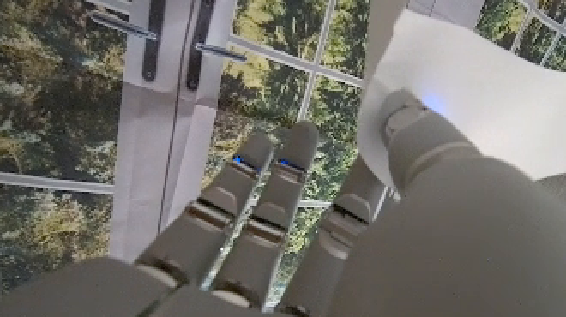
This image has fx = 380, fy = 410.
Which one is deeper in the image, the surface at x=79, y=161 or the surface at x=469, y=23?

The surface at x=469, y=23

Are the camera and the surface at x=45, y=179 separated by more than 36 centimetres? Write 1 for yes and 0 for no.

1

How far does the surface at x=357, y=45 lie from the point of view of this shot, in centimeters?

Approx. 54.8 centimetres

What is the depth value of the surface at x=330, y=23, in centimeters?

Approx. 52.1 centimetres

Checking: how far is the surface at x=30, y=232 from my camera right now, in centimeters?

Approx. 50.9 centimetres

